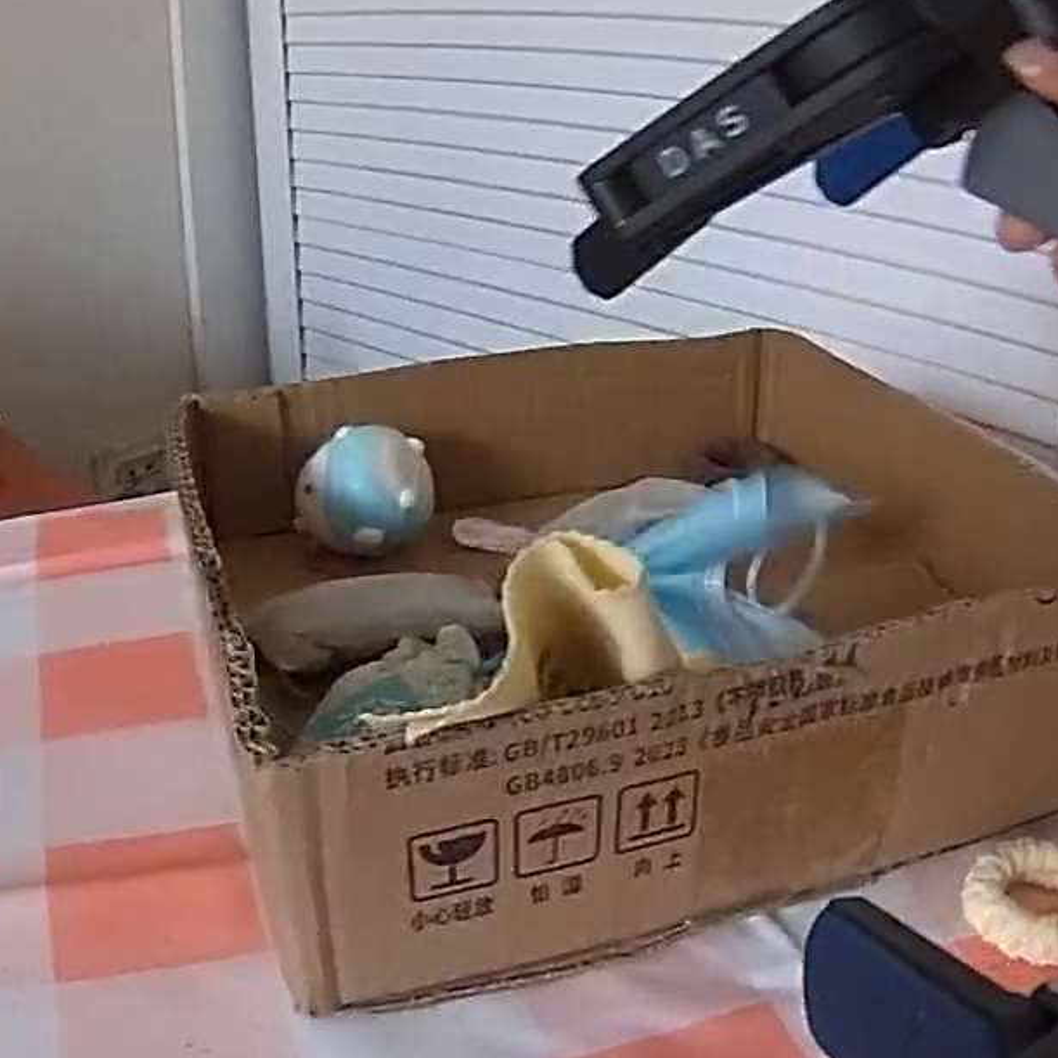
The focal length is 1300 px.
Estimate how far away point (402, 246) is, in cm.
97.0
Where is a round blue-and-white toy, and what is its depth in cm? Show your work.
Location: (366, 490)
Opposite edges: (295, 490), (433, 490)
Span in the image = 433 - 295 = 138 px
Actual span ≈ 4.9 cm
Depth = focal length × actual span / span in the image = 1300 × 4.9 / 138 = 46.2 cm
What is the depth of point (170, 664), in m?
0.436
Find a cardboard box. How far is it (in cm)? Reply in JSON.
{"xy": [972, 693], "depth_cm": 29.3}
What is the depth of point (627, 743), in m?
0.271
